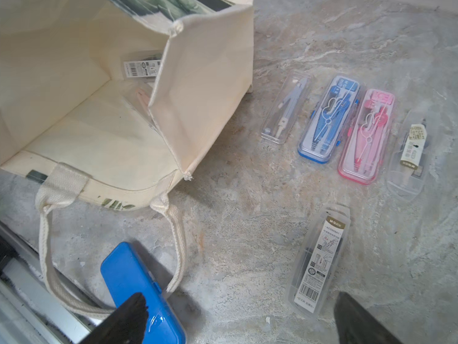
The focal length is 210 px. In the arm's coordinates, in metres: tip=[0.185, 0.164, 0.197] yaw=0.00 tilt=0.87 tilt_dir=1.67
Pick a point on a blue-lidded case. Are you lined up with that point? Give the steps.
Blue-lidded case: at (337, 106)
Going straight down, the gripper lands at: (256, 283)
Offset right in the picture ≈ 0.135 m
Offset up in the picture ≈ 0.240 m
Picture right, in the arm's axes = (cos(yaw), sin(yaw)) = (cos(0.00), sin(0.00)) = (1.000, 0.000)
Picture up, in the arm's axes = (-sin(yaw), cos(yaw)) = (0.000, 1.000)
Move = offset right * picture right + offset up * picture up = 0.135 * (1.000, 0.000) + 0.240 * (0.000, 1.000) = (0.135, 0.240) m
Target = tip + move = (0.185, 0.164) + (0.135, 0.240) = (0.320, 0.404) m
Length of the move = sqrt(0.135^2 + 0.240^2) = 0.275 m
Lined up (within 0.02 m)? 0.275 >= 0.02, so no
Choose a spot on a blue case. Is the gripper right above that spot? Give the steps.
Blue case: at (128, 279)
Going straight down, the gripper lands at: (256, 283)
Offset right in the picture ≈ -0.165 m
Offset up in the picture ≈ 0.004 m
Picture right, in the arm's axes = (cos(yaw), sin(yaw)) = (cos(0.00), sin(0.00)) = (1.000, 0.000)
Picture up, in the arm's axes = (-sin(yaw), cos(yaw)) = (0.000, 1.000)
Move = offset right * picture right + offset up * picture up = -0.165 * (1.000, 0.000) + 0.004 * (0.000, 1.000) = (-0.165, 0.004) m
Target = tip + move = (0.185, 0.164) + (-0.165, 0.004) = (0.020, 0.168) m
Length of the move = sqrt((-0.165)^2 + 0.004^2) = 0.165 m
Lined up (within 0.02 m)? 0.165 >= 0.02, so no
